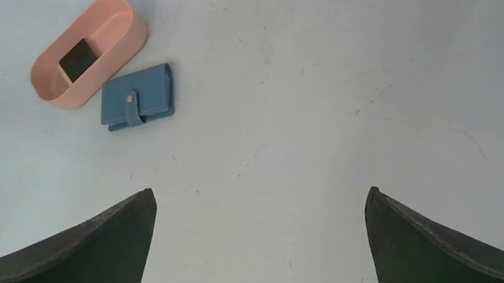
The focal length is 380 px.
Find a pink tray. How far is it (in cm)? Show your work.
Position in the image: (112, 27)
Opposite edges: (41, 99), (133, 10)
Apparent size = √((133 − 41)² + (99 − 10)²) = 128 px
Physical size ≈ 19.4 cm
Depth = focal length × physical size / apparent size = 380 × 19.4 / 128 = 57.6 cm
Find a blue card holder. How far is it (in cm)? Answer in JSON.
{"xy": [135, 94], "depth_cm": 51.1}
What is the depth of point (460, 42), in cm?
41.4
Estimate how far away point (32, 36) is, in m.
0.659
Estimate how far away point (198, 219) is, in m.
0.451
